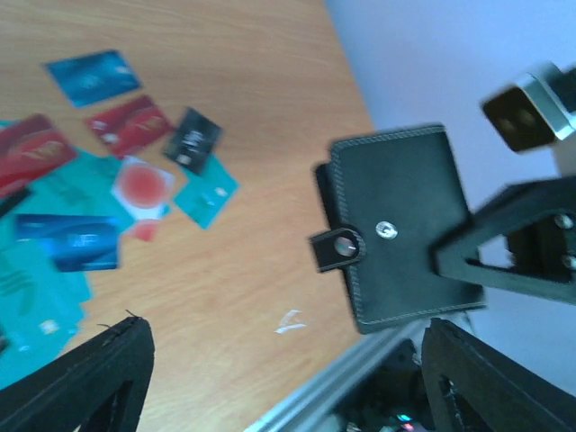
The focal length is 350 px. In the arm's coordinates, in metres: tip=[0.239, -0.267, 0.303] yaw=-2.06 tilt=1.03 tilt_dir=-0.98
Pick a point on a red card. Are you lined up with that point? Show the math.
Red card: pixel (132, 125)
Going straight down, the gripper lands at: (83, 352)
Offset right in the image ~ -0.003 m
Offset up in the image ~ 0.240 m
Image right, in the arm's axes = (cos(yaw), sin(yaw)) = (cos(-2.06), sin(-2.06)) = (-0.470, -0.883)
Image up, in the arm's axes = (-sin(yaw), cos(yaw)) = (0.883, -0.470)
Move = offset right * image right + offset up * image up = -0.003 * (-0.470, -0.883) + 0.240 * (0.883, -0.470) = (0.213, -0.110) m
Goal = tip + move = (0.239, -0.267) + (0.213, -0.110) = (0.452, -0.377) m
Distance to move = sqrt(0.213**2 + (-0.110)**2) = 0.240 m
Lined up (within 0.02 m)? 0.240 >= 0.02, so no
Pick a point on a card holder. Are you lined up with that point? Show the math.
Card holder: pixel (391, 189)
Going straight down, the gripper lands at: (83, 352)
Offset right in the image ~ 0.085 m
Offset up in the image ~ 0.080 m
Image right, in the arm's axes = (cos(yaw), sin(yaw)) = (cos(-2.06), sin(-2.06)) = (-0.470, -0.883)
Image up, in the arm's axes = (-sin(yaw), cos(yaw)) = (0.883, -0.470)
Move = offset right * image right + offset up * image up = 0.085 * (-0.470, -0.883) + 0.080 * (0.883, -0.470) = (0.031, -0.113) m
Goal = tip + move = (0.239, -0.267) + (0.031, -0.113) = (0.270, -0.380) m
Distance to move = sqrt(0.031**2 + (-0.113)**2) = 0.117 m
Lined up (within 0.02 m)? 0.117 >= 0.02, so no
